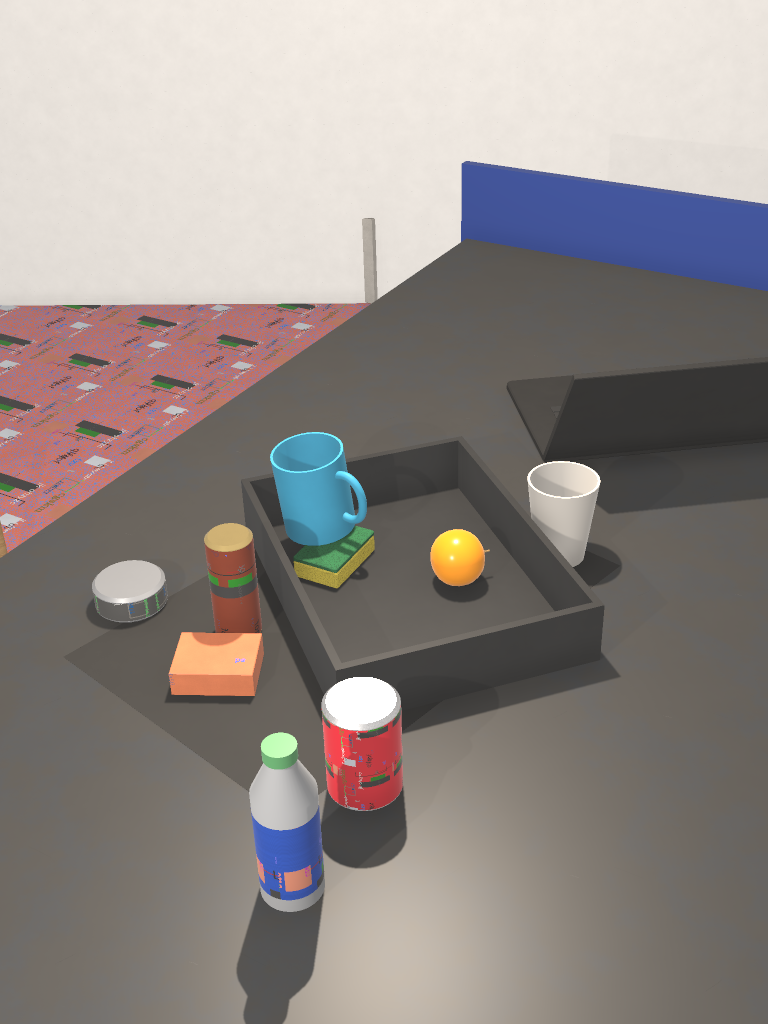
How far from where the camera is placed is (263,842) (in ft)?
3.446

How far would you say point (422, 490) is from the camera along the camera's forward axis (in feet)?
5.439

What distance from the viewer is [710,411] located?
165.4 centimetres

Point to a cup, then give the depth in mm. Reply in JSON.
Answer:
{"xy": [564, 512], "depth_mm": 1458}

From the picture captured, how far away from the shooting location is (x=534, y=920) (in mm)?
1073

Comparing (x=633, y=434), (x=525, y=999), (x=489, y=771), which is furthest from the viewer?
(x=633, y=434)

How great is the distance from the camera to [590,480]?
1.501 metres

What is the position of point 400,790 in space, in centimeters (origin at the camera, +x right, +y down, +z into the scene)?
(1.6, 26.8, 119.8)

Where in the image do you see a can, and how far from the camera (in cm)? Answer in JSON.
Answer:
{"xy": [363, 743], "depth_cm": 113.4}

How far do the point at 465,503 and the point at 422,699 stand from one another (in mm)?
399

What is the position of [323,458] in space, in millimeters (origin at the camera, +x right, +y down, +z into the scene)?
(-75, -66, 1537)

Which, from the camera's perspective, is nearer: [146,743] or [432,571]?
[146,743]

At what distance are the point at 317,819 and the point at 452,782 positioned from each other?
0.661 feet

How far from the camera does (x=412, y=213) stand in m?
4.347

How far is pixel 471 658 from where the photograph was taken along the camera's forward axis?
130.0cm

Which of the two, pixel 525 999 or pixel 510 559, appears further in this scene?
pixel 510 559

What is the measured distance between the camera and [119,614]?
4.708 ft

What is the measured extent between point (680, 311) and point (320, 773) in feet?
4.083

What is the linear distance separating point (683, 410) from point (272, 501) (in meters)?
0.553
